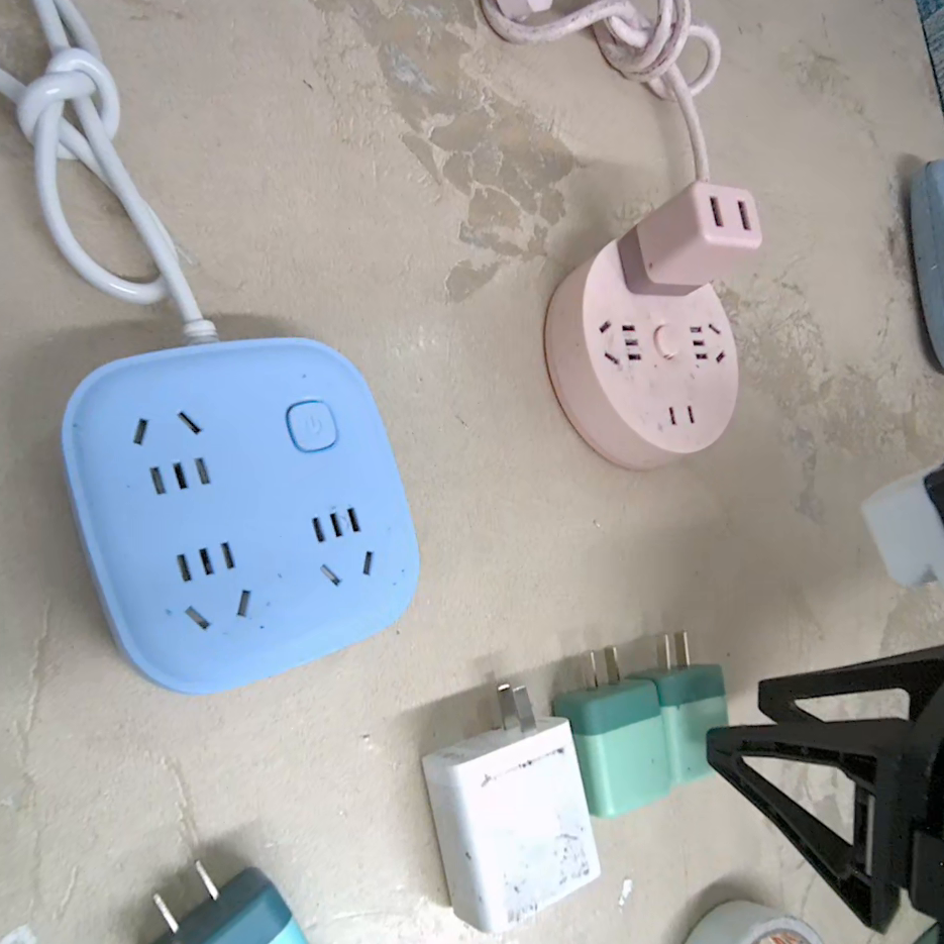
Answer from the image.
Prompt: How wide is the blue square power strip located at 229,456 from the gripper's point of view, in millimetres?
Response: 97 millimetres

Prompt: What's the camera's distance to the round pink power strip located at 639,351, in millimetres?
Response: Approximately 309 millimetres.

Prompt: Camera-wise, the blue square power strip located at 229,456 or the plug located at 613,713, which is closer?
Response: The blue square power strip is in front.

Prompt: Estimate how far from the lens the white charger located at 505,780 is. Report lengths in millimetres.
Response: Maybe 240 millimetres.

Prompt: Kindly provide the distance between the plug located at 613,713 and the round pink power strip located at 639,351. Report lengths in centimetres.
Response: That's roughly 15.2 centimetres.

